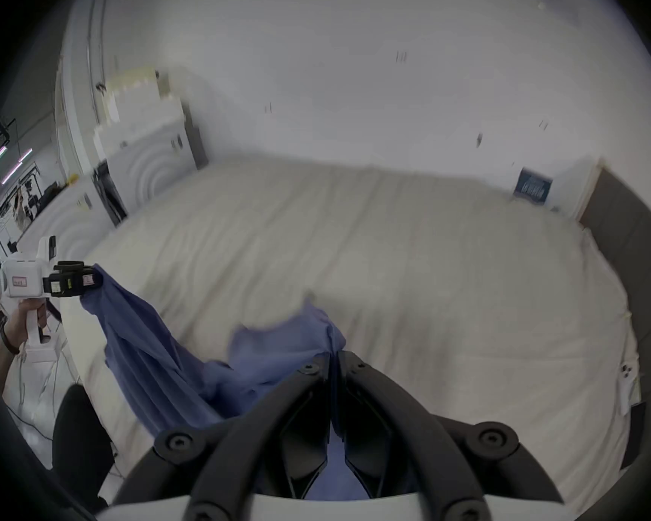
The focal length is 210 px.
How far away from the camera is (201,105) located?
1017 millimetres

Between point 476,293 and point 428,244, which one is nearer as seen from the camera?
point 476,293

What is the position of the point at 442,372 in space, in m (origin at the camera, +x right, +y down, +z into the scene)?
(0.176, 0.170, 0.264)

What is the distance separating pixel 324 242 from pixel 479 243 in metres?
0.398

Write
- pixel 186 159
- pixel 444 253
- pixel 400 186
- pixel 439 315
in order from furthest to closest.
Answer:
1. pixel 186 159
2. pixel 400 186
3. pixel 444 253
4. pixel 439 315

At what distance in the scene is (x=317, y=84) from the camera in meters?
0.748

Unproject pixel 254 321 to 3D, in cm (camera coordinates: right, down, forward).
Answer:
(-12.9, 10.9, 36.4)

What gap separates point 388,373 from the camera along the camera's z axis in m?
0.280

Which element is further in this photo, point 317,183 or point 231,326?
point 317,183

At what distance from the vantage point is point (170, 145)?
0.959 metres

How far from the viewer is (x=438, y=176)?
80.6 centimetres

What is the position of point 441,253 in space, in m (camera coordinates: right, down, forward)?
(0.265, -0.016, 0.443)

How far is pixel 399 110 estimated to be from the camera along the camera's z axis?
2.295 feet

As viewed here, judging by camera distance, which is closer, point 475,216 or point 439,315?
point 439,315

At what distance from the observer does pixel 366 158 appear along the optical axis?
0.900 metres

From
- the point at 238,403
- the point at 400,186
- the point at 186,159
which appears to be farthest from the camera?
the point at 186,159

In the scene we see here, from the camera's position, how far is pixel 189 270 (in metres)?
0.474

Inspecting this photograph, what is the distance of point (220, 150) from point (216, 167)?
0.195m

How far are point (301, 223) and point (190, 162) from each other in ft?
3.710

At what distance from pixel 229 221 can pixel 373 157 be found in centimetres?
67.2

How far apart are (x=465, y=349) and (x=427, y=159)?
2.600 feet

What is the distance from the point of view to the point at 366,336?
327mm

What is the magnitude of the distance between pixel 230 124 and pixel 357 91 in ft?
2.597
